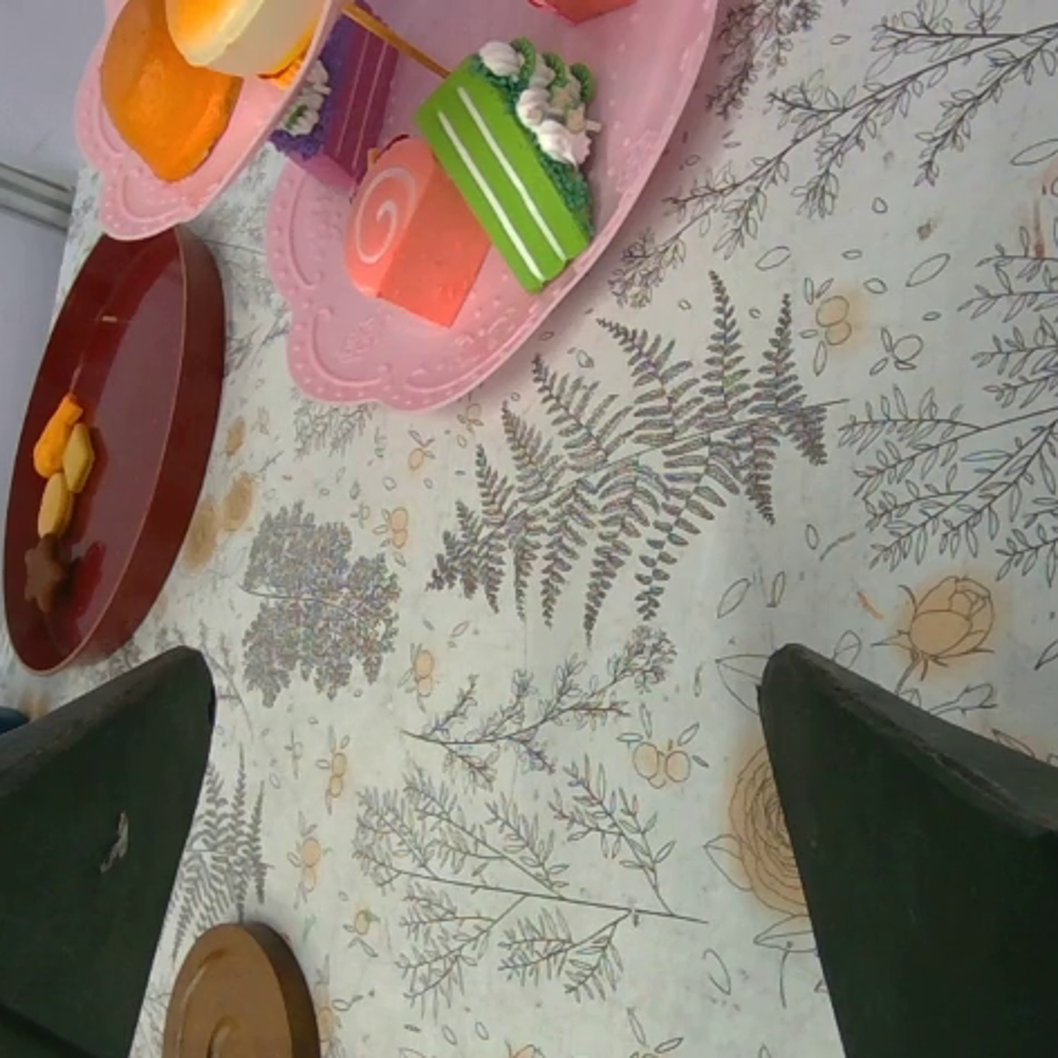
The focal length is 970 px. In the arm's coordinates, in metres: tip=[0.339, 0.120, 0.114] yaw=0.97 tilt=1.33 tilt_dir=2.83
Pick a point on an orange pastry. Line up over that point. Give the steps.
Orange pastry: pixel (169, 99)
Where the gripper would land: (858, 729)
Gap right in the picture ≈ -0.137 m
Gap up in the picture ≈ 0.198 m
Picture right, in the arm's axes = (cos(yaw), sin(yaw)) = (cos(0.97), sin(0.97)) = (0.565, 0.825)
Picture up, in the arm's axes = (-sin(yaw), cos(yaw)) = (-0.825, 0.565)
Move = gap right × picture right + gap up × picture up = -0.137 × (0.565, 0.825) + 0.198 × (-0.825, 0.565) = (-0.241, -0.001) m
New position = tip + move = (0.339, 0.120) + (-0.241, -0.001) = (0.098, 0.119) m
Distance to move = √((-0.241)² + (-0.001)²) = 0.241 m
Lined up to begin with (within 0.02 m)? 0.241 ≥ 0.02, so no
